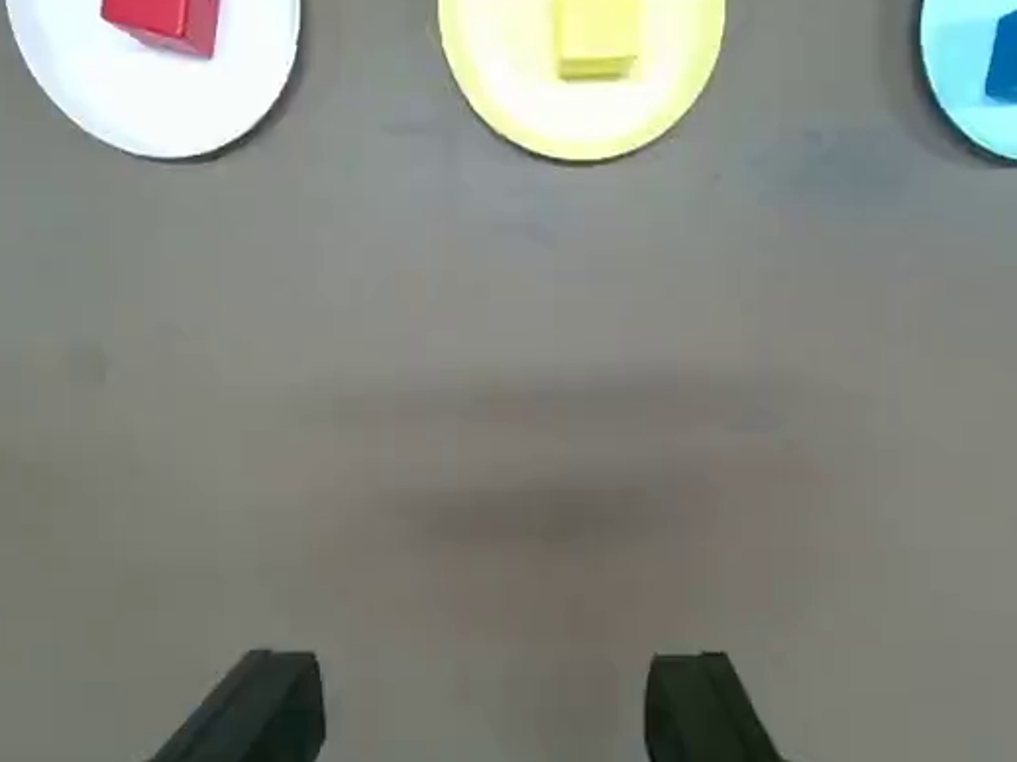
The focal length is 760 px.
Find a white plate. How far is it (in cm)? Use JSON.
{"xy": [154, 103], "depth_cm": 50.4}
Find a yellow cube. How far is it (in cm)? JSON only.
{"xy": [595, 0], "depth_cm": 44.8}
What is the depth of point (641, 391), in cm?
56.3
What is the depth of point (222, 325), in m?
0.544
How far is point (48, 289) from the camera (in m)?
0.536
